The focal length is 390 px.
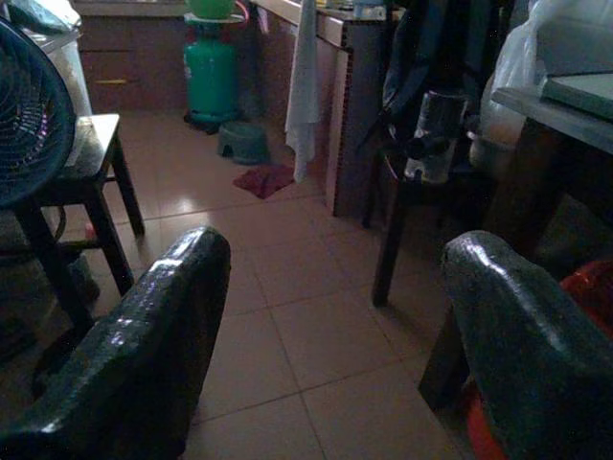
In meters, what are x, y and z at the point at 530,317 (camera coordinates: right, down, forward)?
(0.038, 0.016, 0.066)

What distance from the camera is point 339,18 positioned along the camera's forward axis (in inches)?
41.16

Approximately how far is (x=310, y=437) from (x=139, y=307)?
81.4 cm

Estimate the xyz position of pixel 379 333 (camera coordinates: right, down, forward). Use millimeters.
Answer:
(177, 262, 947)

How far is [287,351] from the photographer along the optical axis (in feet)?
2.971

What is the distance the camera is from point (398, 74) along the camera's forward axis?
0.964m

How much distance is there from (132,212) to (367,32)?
84.0 centimetres

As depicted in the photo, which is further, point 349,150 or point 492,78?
point 349,150

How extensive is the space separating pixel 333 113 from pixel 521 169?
0.762m

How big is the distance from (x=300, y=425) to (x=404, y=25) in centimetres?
93.8

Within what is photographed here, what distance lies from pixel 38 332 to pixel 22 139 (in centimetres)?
64.1

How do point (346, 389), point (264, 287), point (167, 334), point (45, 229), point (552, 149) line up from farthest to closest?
point (264, 287)
point (346, 389)
point (45, 229)
point (552, 149)
point (167, 334)

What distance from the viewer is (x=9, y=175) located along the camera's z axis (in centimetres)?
48.5

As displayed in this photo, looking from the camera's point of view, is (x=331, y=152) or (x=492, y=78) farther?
(x=331, y=152)

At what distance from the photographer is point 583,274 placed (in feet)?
1.795

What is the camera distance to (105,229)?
843 mm

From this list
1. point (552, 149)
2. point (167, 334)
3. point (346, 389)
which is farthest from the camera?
point (346, 389)

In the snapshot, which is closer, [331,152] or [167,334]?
[167,334]

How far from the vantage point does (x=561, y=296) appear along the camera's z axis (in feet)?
0.224

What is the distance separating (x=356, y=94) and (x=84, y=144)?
711 millimetres

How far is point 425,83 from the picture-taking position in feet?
3.084

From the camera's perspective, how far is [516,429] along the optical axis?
0.069 meters

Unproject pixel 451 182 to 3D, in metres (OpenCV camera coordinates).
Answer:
(0.315, -0.094, 0.847)
